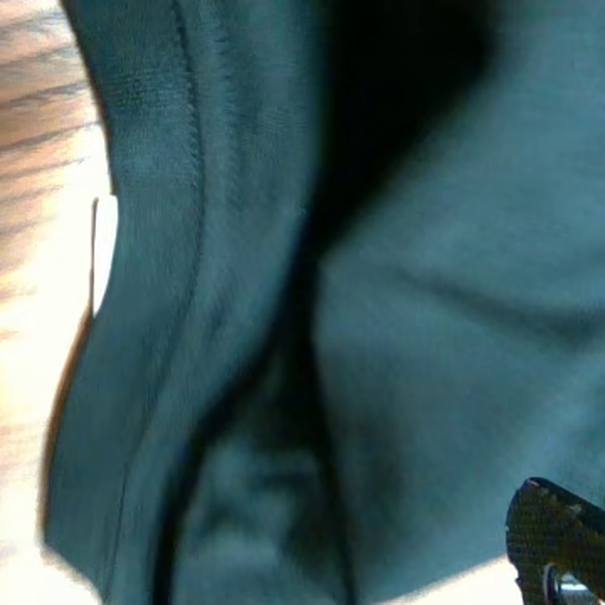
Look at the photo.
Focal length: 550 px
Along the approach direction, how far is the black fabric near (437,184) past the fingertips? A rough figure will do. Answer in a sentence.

Measured along the approach axis, the fingertips are short of the black fabric near (437,184) by 0.07 meters.

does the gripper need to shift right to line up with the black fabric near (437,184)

Yes.

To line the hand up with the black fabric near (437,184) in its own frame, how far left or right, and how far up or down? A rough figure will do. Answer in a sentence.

The in-plane displacement from the gripper axis to the black fabric near (437,184) amounts to 0.05 meters right and 0.04 meters up.

